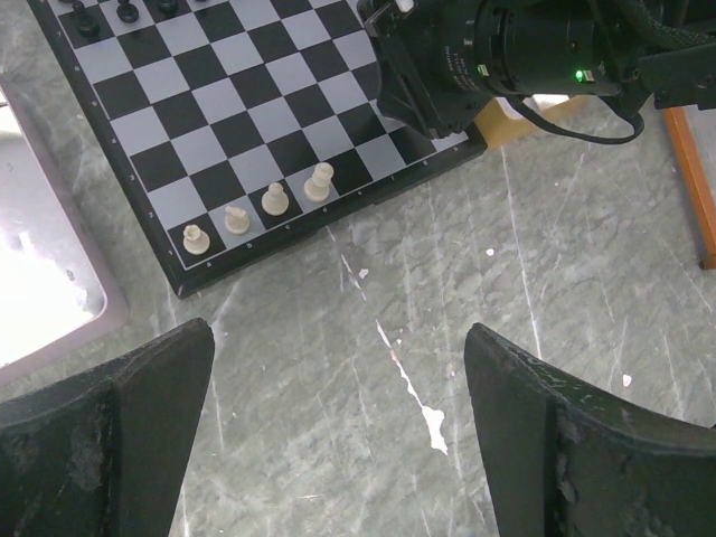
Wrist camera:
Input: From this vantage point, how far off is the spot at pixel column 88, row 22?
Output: about 368 millimeters
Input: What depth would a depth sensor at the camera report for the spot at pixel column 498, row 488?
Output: about 112 millimeters
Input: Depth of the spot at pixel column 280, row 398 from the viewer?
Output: about 351 millimeters
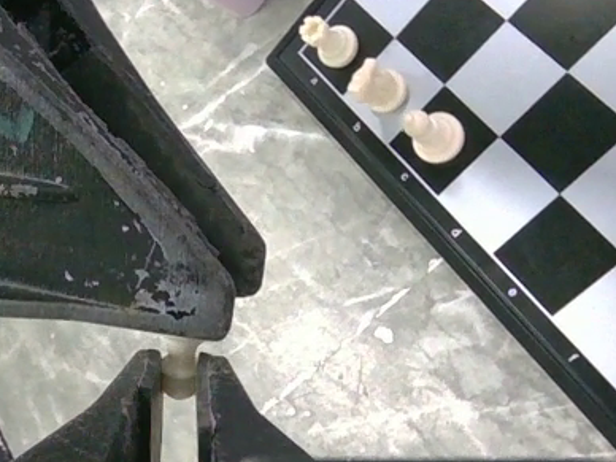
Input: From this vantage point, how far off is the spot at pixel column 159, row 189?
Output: about 120 millimeters
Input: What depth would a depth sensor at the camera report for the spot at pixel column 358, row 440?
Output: about 312 millimeters
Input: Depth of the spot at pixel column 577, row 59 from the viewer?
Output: about 269 millimeters
